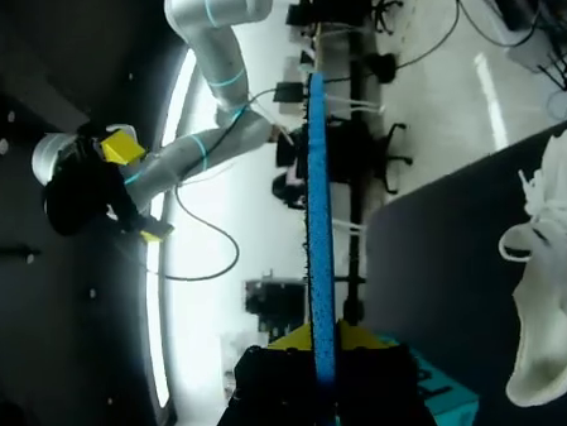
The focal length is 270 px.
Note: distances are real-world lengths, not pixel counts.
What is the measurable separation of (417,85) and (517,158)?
2.054 m

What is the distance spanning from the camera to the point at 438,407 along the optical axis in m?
0.274

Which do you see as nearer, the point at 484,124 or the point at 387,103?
the point at 484,124

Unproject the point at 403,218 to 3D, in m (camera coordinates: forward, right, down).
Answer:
(0.648, 0.312, 0.012)

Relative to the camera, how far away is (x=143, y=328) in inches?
97.47

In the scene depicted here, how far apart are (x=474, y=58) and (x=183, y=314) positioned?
3.821 metres

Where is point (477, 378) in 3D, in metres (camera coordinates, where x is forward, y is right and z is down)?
(0.286, 0.305, 0.275)

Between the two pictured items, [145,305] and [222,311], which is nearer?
[145,305]

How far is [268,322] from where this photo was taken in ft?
8.814

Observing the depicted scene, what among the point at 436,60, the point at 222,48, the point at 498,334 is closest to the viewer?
the point at 498,334

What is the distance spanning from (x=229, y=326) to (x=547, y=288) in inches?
131.13

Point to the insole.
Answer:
(318, 266)

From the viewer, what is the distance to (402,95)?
7.124ft

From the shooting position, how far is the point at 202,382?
2957 mm

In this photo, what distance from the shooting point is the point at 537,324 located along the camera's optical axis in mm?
152

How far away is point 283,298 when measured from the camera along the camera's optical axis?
8.831ft

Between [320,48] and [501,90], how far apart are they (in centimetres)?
277.6

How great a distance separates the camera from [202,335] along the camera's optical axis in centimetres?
303.3
